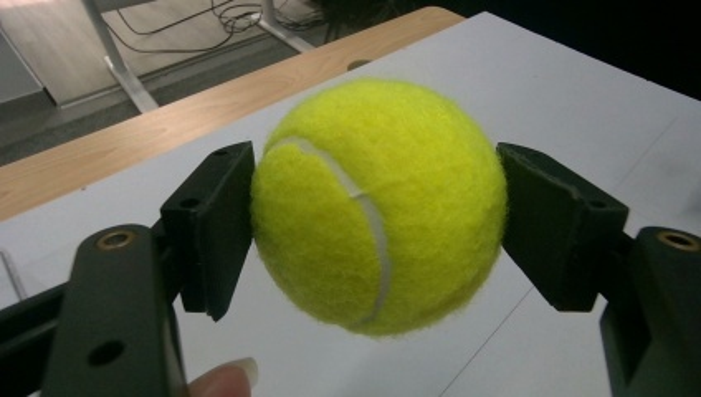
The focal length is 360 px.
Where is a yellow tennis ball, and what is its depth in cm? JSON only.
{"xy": [379, 202], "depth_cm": 7.9}
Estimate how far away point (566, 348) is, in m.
0.23
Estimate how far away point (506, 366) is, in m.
0.22
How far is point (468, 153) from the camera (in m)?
0.09
